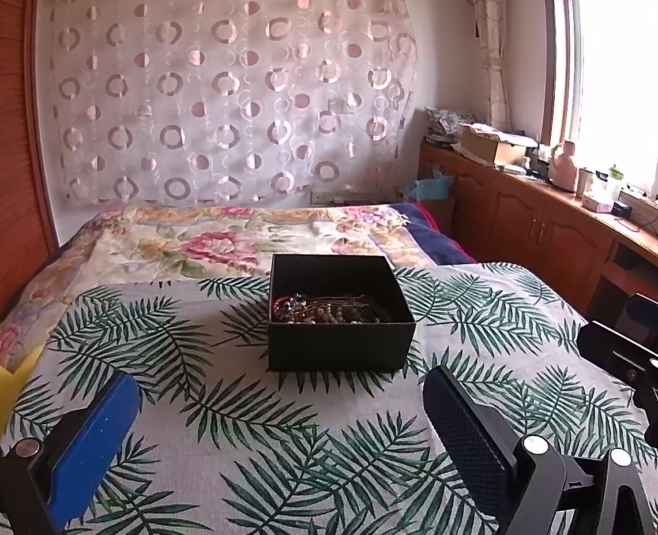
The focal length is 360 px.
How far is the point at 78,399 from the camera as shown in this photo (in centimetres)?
24.2

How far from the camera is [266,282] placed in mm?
449

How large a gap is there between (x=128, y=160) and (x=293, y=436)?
2.10 m

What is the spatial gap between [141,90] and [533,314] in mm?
2116

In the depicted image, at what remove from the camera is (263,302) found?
40.7cm

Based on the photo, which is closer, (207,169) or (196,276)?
(196,276)

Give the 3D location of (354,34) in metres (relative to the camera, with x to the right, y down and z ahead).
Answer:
(0.201, -1.416, 1.829)

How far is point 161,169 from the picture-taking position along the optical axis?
190.6cm

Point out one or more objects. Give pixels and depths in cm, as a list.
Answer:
- bed (282, 456): 23.4 cm
- black box (339, 335): 29.5 cm

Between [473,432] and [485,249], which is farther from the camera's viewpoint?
[485,249]

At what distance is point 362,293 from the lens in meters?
0.41

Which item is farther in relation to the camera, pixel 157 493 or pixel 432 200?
pixel 432 200

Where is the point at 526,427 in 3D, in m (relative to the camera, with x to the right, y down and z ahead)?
(0.184, 0.141, 0.262)

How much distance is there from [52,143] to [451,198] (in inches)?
96.42

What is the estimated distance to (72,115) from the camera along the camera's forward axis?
1563 millimetres

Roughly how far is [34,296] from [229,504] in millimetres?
866

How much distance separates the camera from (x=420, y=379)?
31.5 centimetres

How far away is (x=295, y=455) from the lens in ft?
0.78
